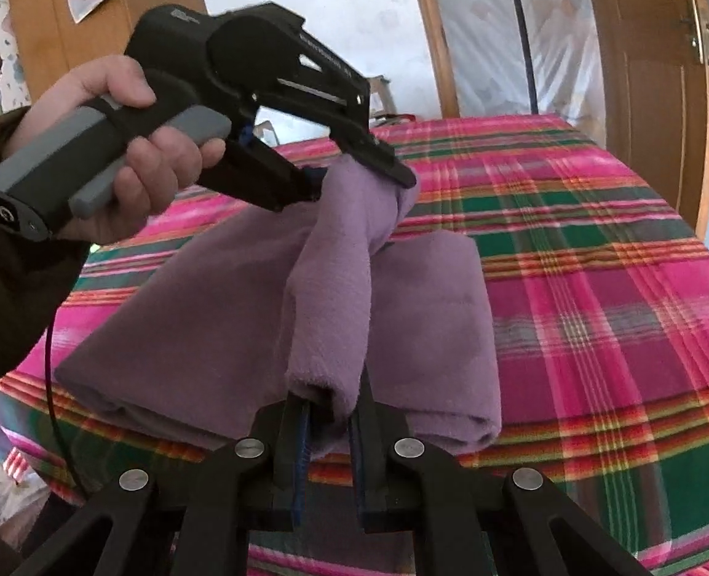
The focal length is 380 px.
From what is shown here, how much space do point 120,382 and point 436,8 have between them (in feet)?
5.34

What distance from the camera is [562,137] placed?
0.48 meters

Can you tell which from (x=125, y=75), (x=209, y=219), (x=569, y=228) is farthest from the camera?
(x=209, y=219)

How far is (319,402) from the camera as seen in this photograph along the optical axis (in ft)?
0.33

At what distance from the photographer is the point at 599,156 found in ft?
1.30

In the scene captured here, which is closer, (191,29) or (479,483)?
(479,483)

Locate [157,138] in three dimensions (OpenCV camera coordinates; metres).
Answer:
(-0.087, -0.066, 0.143)

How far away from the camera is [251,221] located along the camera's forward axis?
27.1 cm

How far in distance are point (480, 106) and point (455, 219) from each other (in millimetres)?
1622

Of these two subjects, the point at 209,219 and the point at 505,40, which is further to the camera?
the point at 505,40

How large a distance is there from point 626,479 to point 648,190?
327 mm

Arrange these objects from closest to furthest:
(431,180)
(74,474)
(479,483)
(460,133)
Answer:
(479,483) → (74,474) → (431,180) → (460,133)

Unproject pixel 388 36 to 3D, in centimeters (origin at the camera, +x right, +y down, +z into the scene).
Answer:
(15.3, -103.1, 131.6)

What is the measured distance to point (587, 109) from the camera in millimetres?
1487

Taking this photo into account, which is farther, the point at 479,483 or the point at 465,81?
the point at 465,81

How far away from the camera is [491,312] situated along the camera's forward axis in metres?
0.20

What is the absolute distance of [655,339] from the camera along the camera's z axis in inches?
6.48

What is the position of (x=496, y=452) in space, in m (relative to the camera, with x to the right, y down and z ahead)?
(0.062, 0.071, 0.146)

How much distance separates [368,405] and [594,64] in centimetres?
203.5

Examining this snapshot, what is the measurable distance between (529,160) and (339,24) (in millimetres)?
1333

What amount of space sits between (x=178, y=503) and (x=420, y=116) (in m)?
1.65

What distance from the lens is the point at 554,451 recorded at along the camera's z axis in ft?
0.45

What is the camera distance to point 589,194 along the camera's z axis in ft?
1.05
